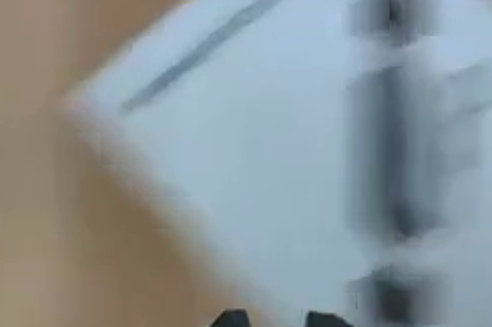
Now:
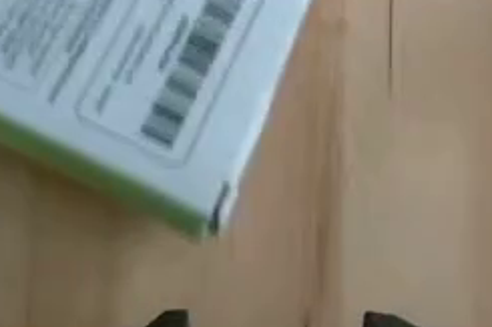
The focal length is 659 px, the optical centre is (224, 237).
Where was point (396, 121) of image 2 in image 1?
out of view
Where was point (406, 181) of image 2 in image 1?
out of view
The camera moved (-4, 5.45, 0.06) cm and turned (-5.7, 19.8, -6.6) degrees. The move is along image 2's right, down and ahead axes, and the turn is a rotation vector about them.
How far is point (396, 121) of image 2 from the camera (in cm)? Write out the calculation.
Same point in image 1: out of view, so can't triangulate
Depth ≈ 14.1 cm
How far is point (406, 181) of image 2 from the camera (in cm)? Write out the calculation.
Same point in image 1: out of view, so can't triangulate
Depth ≈ 14.0 cm
